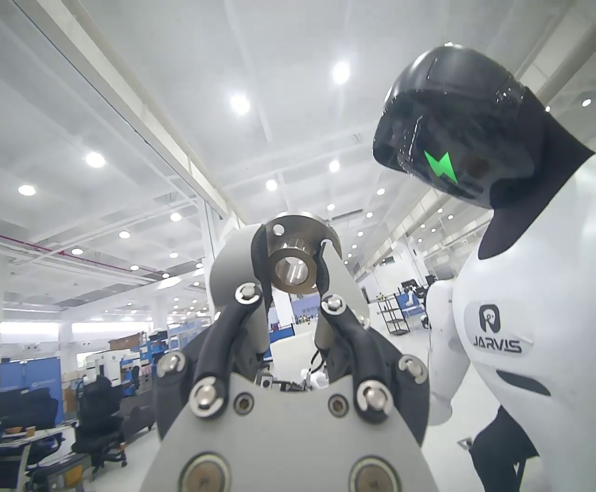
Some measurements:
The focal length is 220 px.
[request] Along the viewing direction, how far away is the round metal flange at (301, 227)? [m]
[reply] 0.13 metres.
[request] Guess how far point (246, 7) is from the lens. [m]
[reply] 2.75 metres.
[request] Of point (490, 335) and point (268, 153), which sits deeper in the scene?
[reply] Point (268, 153).
